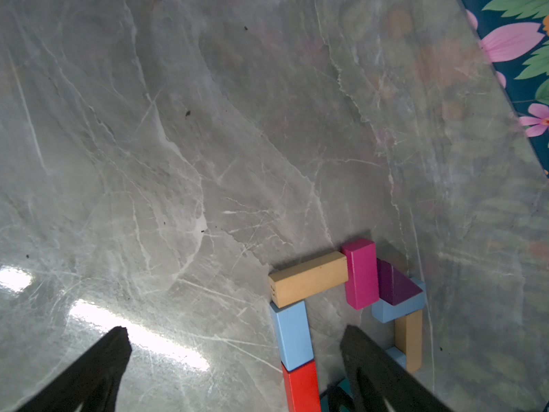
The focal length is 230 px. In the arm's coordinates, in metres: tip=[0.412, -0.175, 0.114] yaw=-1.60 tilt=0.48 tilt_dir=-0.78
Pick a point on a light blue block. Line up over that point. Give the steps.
Light blue block: at (290, 318)
Where the gripper would land: (201, 258)
Error right in the image ≈ 0.076 m
Error up in the image ≈ -0.056 m
Image right, in the arm's axes = (cos(yaw), sin(yaw)) = (cos(-1.60), sin(-1.60)) = (-0.029, -1.000)
Image up, in the arm's axes = (-sin(yaw), cos(yaw)) = (1.000, -0.029)
Move = error right × image right + error up × image up = 0.076 × (-0.029, -1.000) + (-0.056) × (1.000, -0.029) = (-0.058, -0.074) m
New position = tip + move = (0.412, -0.175) + (-0.058, -0.074) = (0.354, -0.249) m
Distance to move = √((-0.058)² + (-0.074)²) = 0.094 m
Lined up to begin with (within 0.02 m)? 0.094 ≥ 0.02, so no
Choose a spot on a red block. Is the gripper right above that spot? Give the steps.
Red block: at (302, 388)
Where the gripper would land: (201, 258)
Error right in the image ≈ 0.093 m
Error up in the image ≈ -0.130 m
Image right, in the arm's axes = (cos(yaw), sin(yaw)) = (cos(-1.60), sin(-1.60)) = (-0.029, -1.000)
Image up, in the arm's axes = (-sin(yaw), cos(yaw)) = (1.000, -0.029)
Move = error right × image right + error up × image up = 0.093 × (-0.029, -1.000) + (-0.130) × (1.000, -0.029) = (-0.133, -0.089) m
New position = tip + move = (0.412, -0.175) + (-0.133, -0.089) = (0.279, -0.264) m
Distance to move = √((-0.133)² + (-0.089)²) = 0.160 m
Lined up (within 0.02 m)? 0.160 ≥ 0.02, so no
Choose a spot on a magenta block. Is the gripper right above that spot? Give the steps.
Magenta block: at (361, 286)
Where the gripper would land: (201, 258)
Error right in the image ≈ 0.153 m
Error up in the image ≈ -0.039 m
Image right, in the arm's axes = (cos(yaw), sin(yaw)) = (cos(-1.60), sin(-1.60)) = (-0.029, -1.000)
Image up, in the arm's axes = (-sin(yaw), cos(yaw)) = (1.000, -0.029)
Move = error right × image right + error up × image up = 0.153 × (-0.029, -1.000) + (-0.039) × (1.000, -0.029) = (-0.043, -0.152) m
New position = tip + move = (0.412, -0.175) + (-0.043, -0.152) = (0.369, -0.327) m
Distance to move = √((-0.043)² + (-0.152)²) = 0.158 m
Lined up (within 0.02 m)? 0.158 ≥ 0.02, so no
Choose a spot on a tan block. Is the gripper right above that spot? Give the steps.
Tan block: at (320, 273)
Where the gripper would land: (201, 258)
Error right in the image ≈ 0.105 m
Error up in the image ≈ -0.020 m
Image right, in the arm's axes = (cos(yaw), sin(yaw)) = (cos(-1.60), sin(-1.60)) = (-0.029, -1.000)
Image up, in the arm's axes = (-sin(yaw), cos(yaw)) = (1.000, -0.029)
Move = error right × image right + error up × image up = 0.105 × (-0.029, -1.000) + (-0.020) × (1.000, -0.029) = (-0.023, -0.104) m
New position = tip + move = (0.412, -0.175) + (-0.023, -0.104) = (0.389, -0.279) m
Distance to move = √((-0.023)² + (-0.104)²) = 0.107 m
Lined up (within 0.02 m)? 0.107 ≥ 0.02, so no
